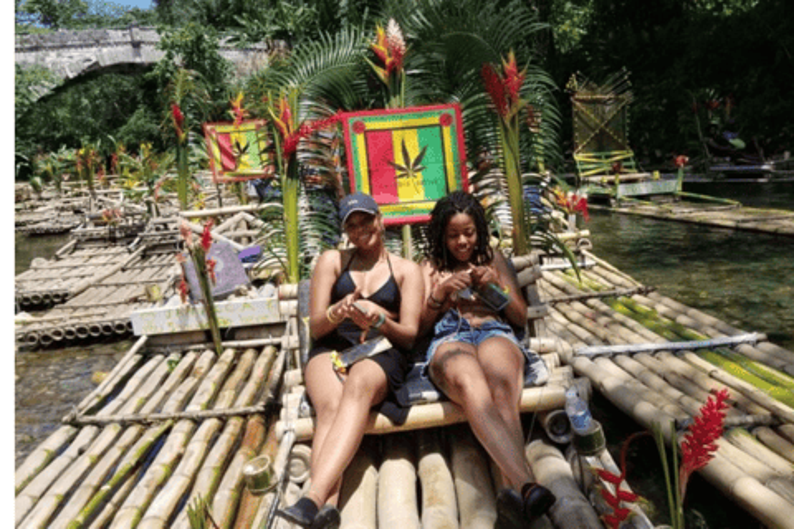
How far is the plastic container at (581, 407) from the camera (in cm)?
252.7
